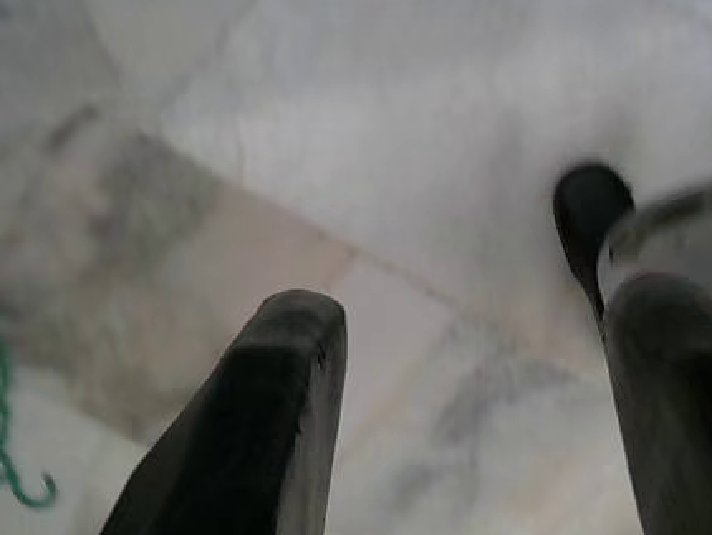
(1) Let me know the depth of the spot at [73, 363]. Report lengths in centimeters. Roughly is fine.
Solution: 72 cm.
(2) What's the camera's distance to the spot at [214, 130] (centimeters)? Roughly is fine.
Solution: 64 cm.
(3) How far away from the viewer does the spot at [361, 302] sit (centimeters)? Roughly is fine.
Solution: 65 cm.
